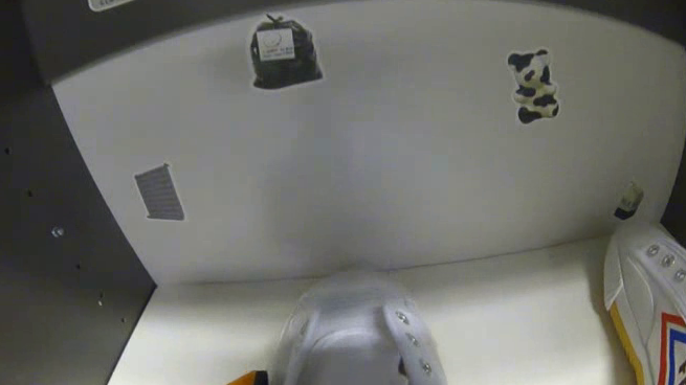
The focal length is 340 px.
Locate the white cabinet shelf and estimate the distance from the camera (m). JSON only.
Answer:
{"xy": [511, 361], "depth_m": 0.176}

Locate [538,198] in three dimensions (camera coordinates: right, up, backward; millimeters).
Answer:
(146, -2, -218)

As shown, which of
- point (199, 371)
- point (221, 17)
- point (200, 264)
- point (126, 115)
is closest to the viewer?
point (221, 17)

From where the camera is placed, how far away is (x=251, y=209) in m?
0.21

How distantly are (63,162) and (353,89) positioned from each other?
180mm

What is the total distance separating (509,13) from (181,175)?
0.22m

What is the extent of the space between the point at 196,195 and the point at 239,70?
0.09 metres

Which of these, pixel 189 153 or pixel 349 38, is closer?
pixel 349 38

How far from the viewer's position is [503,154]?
0.639ft

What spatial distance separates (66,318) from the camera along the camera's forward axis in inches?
5.21

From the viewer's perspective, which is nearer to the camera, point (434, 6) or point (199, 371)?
point (434, 6)

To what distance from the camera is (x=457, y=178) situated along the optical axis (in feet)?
0.67

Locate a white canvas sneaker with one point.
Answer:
(344, 371)

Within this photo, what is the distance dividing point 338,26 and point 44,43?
0.17 meters

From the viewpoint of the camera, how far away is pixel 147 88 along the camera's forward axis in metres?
0.15

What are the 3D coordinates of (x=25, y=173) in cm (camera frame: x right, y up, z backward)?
(-16.9, 1.7, -12.1)

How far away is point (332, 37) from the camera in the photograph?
0.15 metres

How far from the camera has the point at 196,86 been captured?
6.15 inches

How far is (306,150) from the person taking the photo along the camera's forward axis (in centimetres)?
18.5
